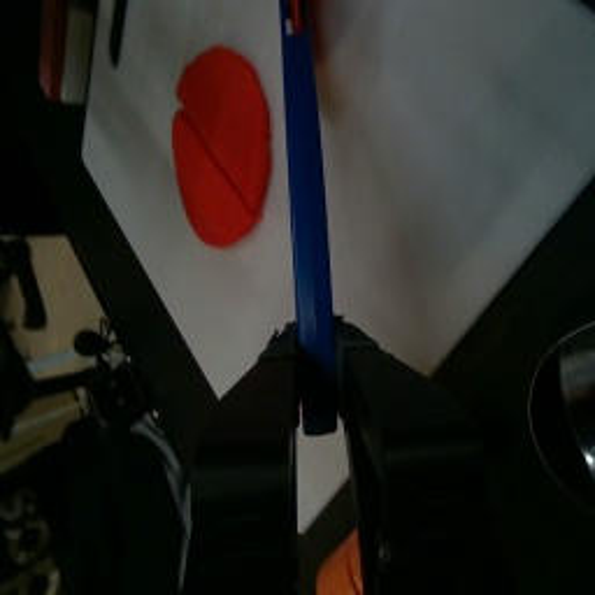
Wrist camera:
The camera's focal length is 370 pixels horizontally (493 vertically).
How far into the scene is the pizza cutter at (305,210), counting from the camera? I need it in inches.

around 5.0 inches

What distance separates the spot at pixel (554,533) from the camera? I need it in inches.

around 6.6 inches

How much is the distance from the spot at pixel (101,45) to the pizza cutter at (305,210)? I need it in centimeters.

around 34.6 centimeters

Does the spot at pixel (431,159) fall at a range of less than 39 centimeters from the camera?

yep

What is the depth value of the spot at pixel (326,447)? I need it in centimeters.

around 24.6 centimeters

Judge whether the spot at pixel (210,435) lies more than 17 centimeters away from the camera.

nope

